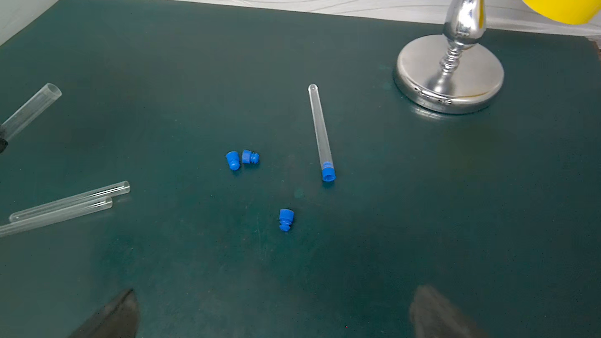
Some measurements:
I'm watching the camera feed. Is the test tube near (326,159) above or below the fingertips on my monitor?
In the photo, the test tube near (326,159) is above the fingertips.
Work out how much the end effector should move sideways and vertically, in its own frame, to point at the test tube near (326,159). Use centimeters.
The in-plane displacement from the gripper axis to the test tube near (326,159) amounts to 6.6 cm right and 9.0 cm down.
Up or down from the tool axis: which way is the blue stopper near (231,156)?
To aim directly at the blue stopper near (231,156), the end effector must shift, in its own frame, down.
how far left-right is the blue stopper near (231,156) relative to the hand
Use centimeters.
Measured left/right from the fingertips, the blue stopper near (231,156) sits 5.8 cm left.
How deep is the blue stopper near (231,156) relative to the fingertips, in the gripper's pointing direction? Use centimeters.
The along-axis distance from the fingertips to the blue stopper near (231,156) works out to 26.4 cm.
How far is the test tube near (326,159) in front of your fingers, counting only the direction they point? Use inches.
Ignoring sideways offset, the test tube near (326,159) is ahead of the fingertips along the tool axis by 10.2 in.
